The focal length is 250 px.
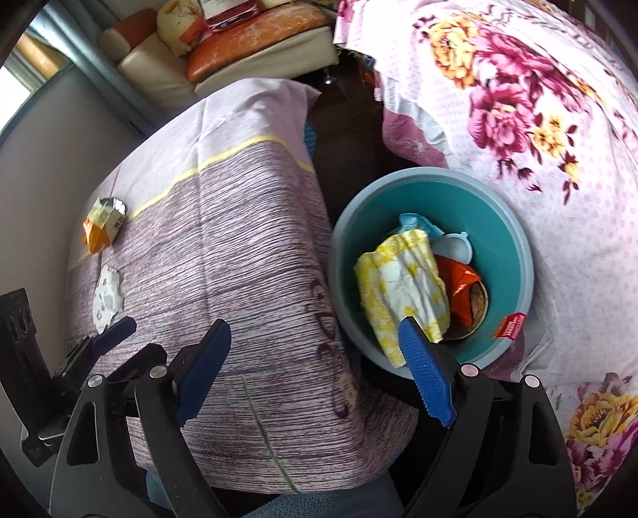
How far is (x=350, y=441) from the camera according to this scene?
0.151 m

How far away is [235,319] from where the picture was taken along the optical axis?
0.207 m

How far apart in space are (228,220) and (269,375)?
15.9 cm

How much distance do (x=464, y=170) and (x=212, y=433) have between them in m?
0.490

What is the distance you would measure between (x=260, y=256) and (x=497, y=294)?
29.0cm

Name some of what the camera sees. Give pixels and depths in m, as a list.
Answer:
- yellow-patterned crumpled paper [403, 279]: 0.245 m
- carton [105, 223]: 0.276 m
- orange wrapper [459, 287]: 0.277 m
- cloth [247, 239]: 0.230 m
- tissue [107, 297]: 0.257 m

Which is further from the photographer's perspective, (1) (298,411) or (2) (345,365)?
(2) (345,365)

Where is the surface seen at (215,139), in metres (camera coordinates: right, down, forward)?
(-0.137, -0.161, 0.289)

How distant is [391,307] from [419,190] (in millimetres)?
149

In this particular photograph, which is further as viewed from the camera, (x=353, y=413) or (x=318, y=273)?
(x=318, y=273)

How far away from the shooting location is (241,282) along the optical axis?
217 millimetres

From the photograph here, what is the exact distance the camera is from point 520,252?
0.670ft

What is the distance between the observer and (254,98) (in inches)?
11.97

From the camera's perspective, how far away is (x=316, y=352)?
0.593 feet

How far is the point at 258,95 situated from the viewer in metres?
0.308

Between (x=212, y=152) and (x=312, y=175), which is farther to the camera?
(x=312, y=175)

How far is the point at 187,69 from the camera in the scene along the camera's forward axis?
2.406 feet

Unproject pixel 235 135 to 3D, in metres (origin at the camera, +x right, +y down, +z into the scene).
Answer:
(-0.106, -0.160, 0.283)
